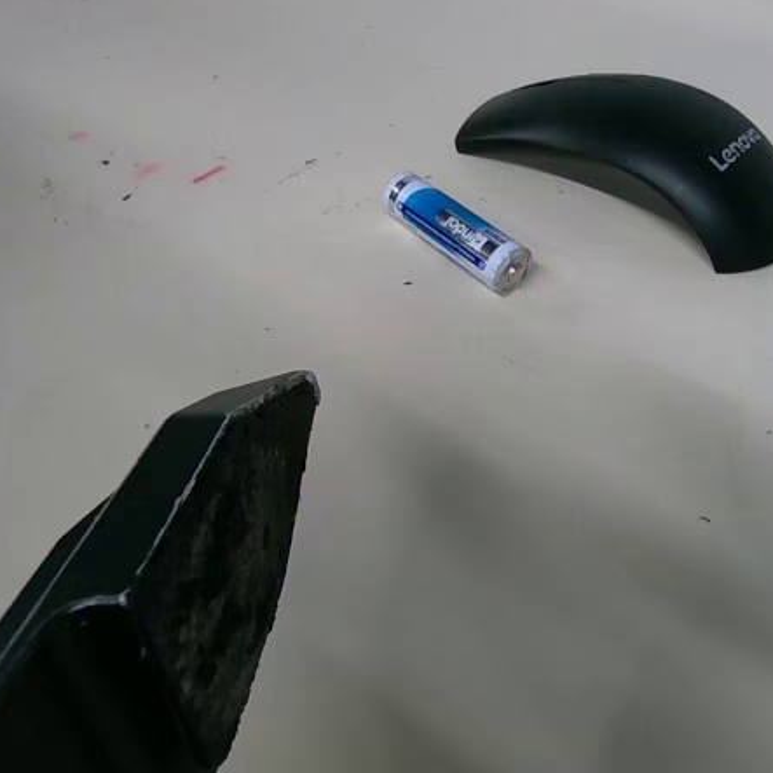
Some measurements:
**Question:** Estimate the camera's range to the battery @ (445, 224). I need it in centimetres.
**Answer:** 18.7 cm or so.

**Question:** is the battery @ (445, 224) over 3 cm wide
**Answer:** no

